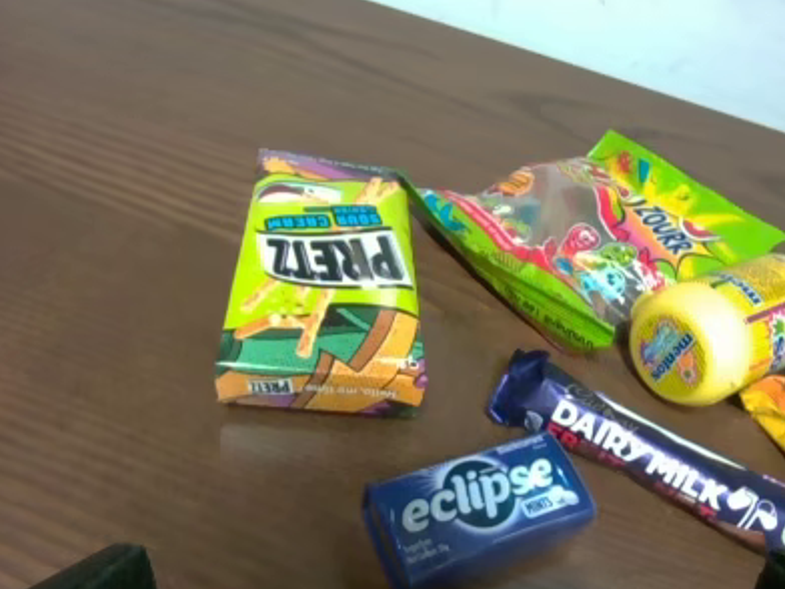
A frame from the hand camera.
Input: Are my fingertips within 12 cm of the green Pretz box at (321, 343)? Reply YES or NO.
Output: NO
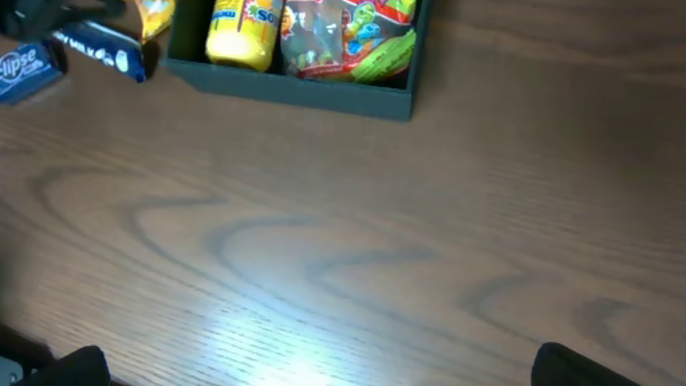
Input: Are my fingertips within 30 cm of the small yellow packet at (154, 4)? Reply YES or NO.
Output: NO
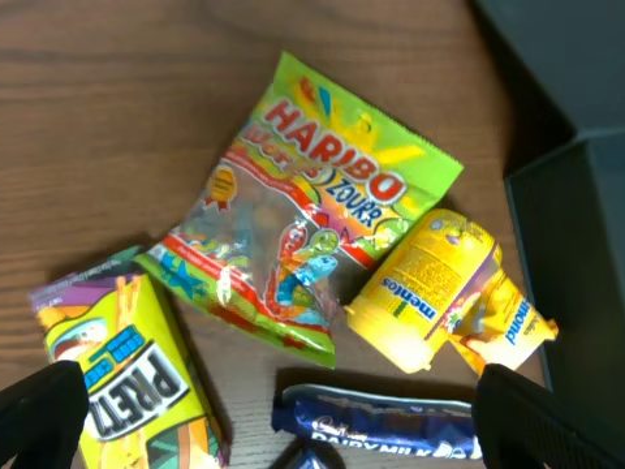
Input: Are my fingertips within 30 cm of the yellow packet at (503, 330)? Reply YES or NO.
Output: YES
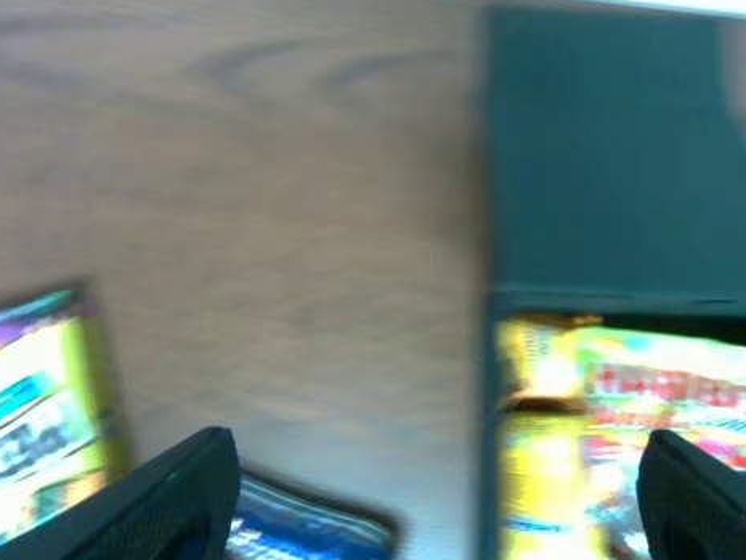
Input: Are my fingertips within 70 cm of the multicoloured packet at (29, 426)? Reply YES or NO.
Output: YES
